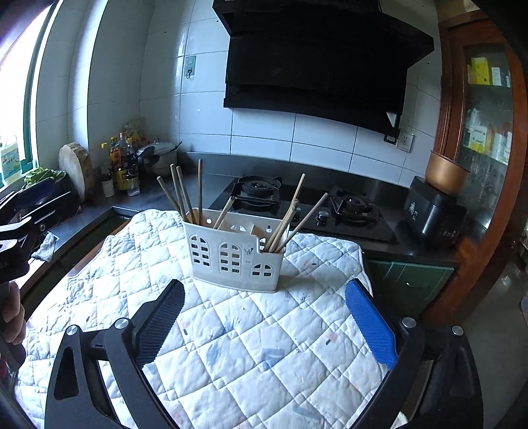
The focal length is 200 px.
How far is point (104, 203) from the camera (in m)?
0.72
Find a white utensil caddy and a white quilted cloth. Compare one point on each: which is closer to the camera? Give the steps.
White utensil caddy: at (226, 255), depth ≈ 36.7 cm
White quilted cloth: at (286, 358), depth ≈ 28.3 cm
Depths: 28.3 < 36.7
Closer: white quilted cloth
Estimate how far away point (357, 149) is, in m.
0.94
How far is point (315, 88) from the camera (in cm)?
75.6
